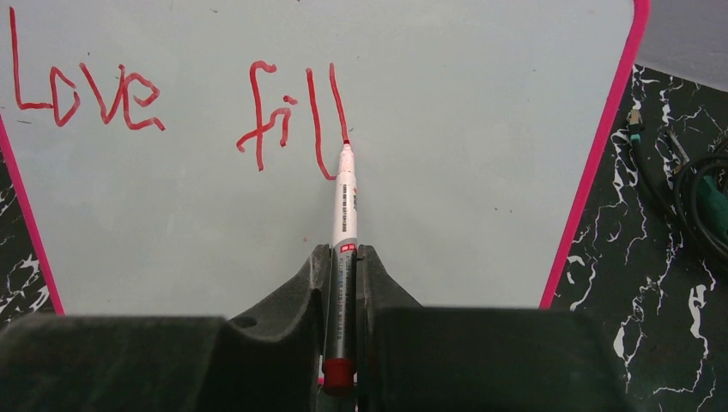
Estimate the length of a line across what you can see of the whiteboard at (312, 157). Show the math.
Actual size ≈ 33.7 cm
Edges: (14, 157), (586, 157)
Apparent size = 586 − 14 = 572 px
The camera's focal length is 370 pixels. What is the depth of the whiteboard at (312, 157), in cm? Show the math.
Distance from the camera = focal length × actual size / apparent size = 370 × 33.7 / 572 = 21.8 cm
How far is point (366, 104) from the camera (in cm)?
19.3
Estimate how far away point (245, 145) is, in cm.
21.0
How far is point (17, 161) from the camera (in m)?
0.23
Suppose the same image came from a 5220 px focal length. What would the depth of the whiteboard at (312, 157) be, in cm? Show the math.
Distance from the camera = focal length × actual size / apparent size = 5220 × 33.7 / 572 = 307.5 cm
